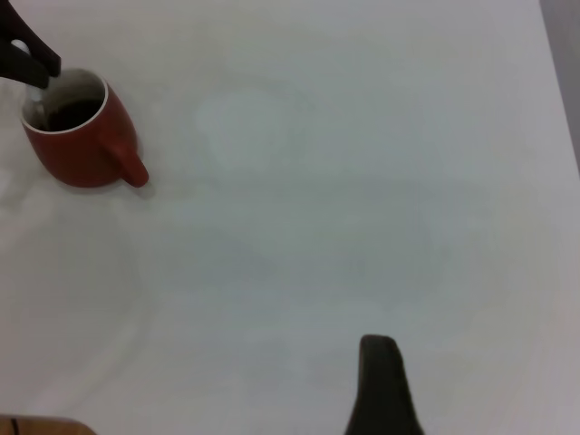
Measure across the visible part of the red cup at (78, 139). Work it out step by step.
Real span: about 9.3 cm
Edge pixels: (40, 159), (128, 115)
Apparent span = sqrt((128 - 40)^2 + (159 - 115)^2) = 98 px
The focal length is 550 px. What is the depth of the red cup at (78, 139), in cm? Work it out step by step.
Distance from the camera = focal length * real span / apparent span = 550 * 9.3 / 98 = 52.2 cm
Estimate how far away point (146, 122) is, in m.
0.60
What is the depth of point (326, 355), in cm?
47.6
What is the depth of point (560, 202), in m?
0.55
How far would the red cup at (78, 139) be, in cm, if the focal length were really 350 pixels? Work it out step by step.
Distance from the camera = focal length * real span / apparent span = 350 * 9.3 / 98 = 33.2 cm
